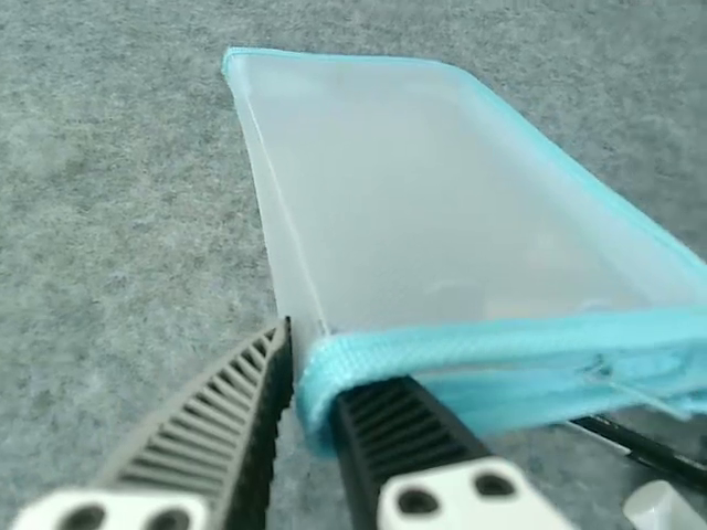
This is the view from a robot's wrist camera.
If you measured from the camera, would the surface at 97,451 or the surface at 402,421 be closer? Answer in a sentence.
The surface at 402,421 is closer.

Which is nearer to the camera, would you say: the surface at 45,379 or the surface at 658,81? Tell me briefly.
Going with the surface at 45,379.

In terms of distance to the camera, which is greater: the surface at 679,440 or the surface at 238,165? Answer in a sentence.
The surface at 238,165 is the more distant one.

